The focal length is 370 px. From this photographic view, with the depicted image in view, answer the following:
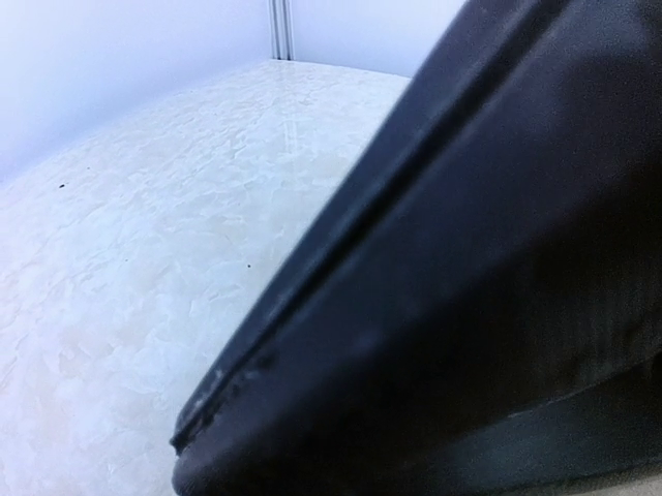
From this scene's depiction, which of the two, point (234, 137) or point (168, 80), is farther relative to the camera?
point (168, 80)

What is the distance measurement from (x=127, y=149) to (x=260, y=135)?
0.522 ft

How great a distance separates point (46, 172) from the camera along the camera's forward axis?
343 mm

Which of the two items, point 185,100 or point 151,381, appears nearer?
point 151,381

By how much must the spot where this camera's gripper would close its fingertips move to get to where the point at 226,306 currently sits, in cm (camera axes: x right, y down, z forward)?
(-5.9, -1.9, 9.6)

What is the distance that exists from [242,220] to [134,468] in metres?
0.171

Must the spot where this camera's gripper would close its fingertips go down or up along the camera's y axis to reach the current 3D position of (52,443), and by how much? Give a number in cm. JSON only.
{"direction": "down", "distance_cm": 4.5}

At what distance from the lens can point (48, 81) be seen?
351mm

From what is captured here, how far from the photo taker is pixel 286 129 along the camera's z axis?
0.359 metres

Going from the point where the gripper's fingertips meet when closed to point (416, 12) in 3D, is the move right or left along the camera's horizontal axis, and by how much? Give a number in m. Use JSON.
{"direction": "right", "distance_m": 0.134}

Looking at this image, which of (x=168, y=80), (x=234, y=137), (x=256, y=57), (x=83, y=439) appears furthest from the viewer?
(x=256, y=57)

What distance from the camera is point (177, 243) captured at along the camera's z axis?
0.232 m

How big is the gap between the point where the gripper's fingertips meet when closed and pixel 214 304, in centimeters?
11.9

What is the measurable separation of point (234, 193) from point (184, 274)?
8.7 cm

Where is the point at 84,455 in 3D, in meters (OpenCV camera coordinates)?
(-0.115, 0.096, 0.123)

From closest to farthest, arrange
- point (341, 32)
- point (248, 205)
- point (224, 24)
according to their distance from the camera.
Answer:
point (248, 205) → point (224, 24) → point (341, 32)

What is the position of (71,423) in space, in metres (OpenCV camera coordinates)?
(-0.129, 0.086, 0.134)

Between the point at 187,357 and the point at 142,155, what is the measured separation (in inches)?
10.43

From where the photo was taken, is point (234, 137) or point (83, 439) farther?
point (234, 137)

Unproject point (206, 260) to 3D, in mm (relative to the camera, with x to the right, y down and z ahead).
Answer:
(-78, 8, 218)

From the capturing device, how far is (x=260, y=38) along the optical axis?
63.2 centimetres

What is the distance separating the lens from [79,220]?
0.260 metres

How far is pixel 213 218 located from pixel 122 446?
16.5 cm

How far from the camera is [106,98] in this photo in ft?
1.441

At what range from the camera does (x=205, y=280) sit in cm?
20.6

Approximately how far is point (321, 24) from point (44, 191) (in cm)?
55.6

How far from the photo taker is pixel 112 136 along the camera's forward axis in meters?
0.397
